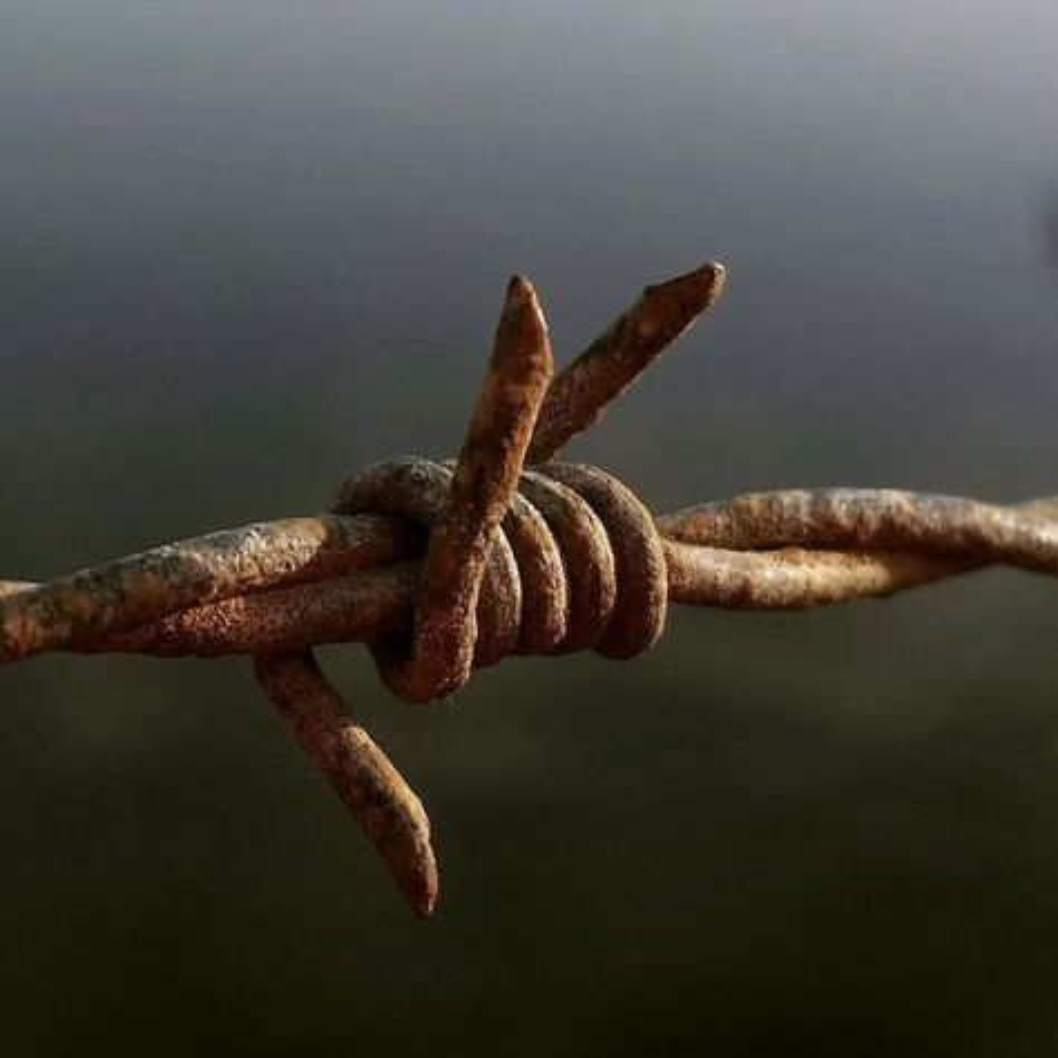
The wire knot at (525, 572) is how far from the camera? It's 10.1cm away.
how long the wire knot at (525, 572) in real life I'd put the wire knot at (525, 572) at 1.4cm.
